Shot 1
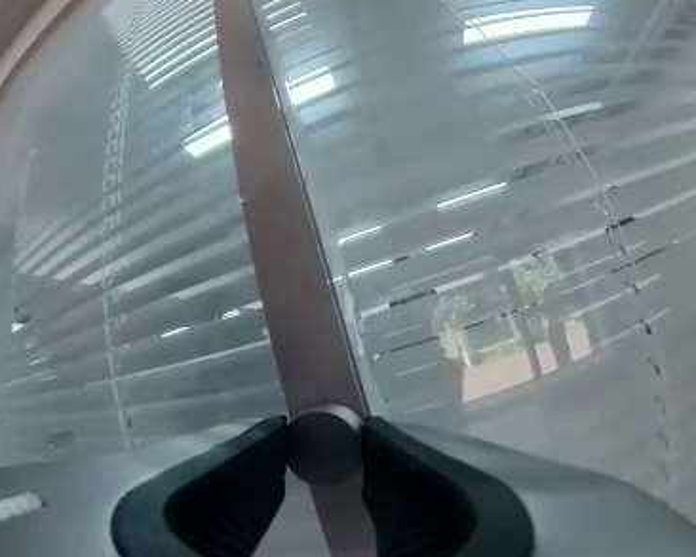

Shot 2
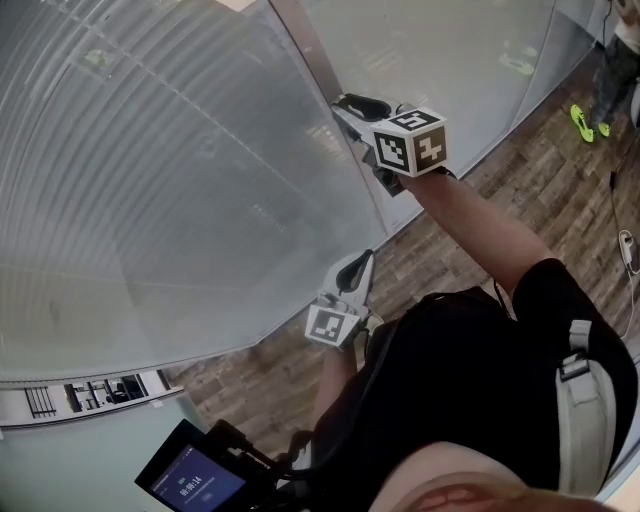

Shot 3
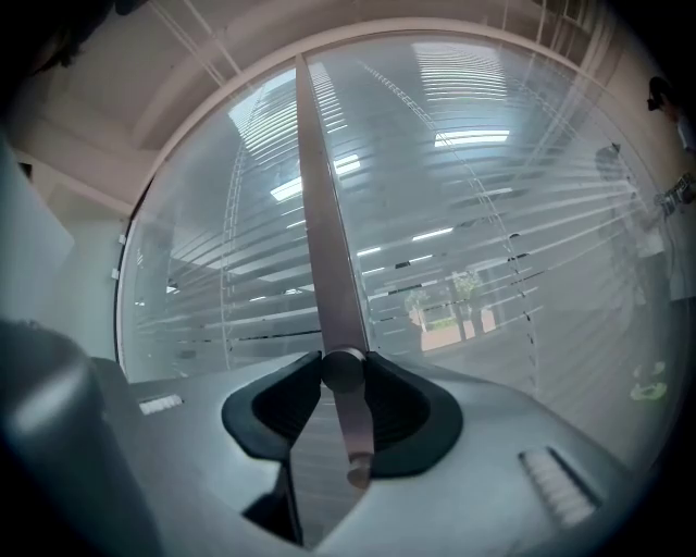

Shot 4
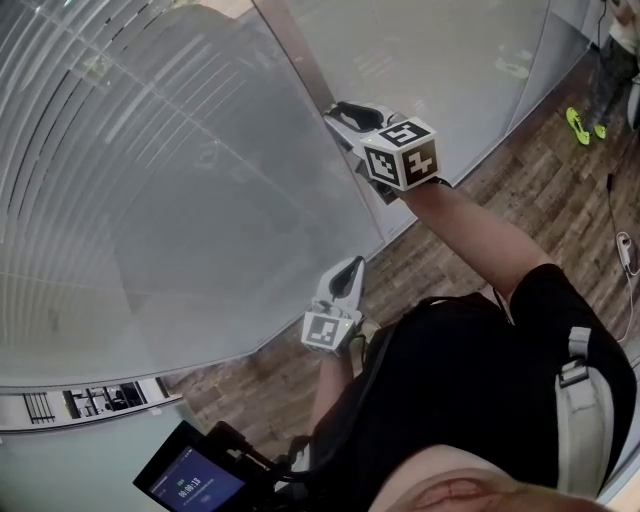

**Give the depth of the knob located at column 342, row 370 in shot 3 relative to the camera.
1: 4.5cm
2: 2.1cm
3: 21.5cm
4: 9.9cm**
4

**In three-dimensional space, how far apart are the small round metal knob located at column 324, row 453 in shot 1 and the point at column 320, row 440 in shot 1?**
0.5cm

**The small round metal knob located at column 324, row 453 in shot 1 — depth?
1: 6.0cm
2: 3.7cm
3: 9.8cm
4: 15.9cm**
3

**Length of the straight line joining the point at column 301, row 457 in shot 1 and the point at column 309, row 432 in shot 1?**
1.0cm

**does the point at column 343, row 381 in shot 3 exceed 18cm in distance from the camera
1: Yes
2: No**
2

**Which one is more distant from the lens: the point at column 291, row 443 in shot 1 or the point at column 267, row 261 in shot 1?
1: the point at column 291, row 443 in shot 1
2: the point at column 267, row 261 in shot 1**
2

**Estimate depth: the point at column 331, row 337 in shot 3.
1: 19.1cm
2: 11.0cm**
2

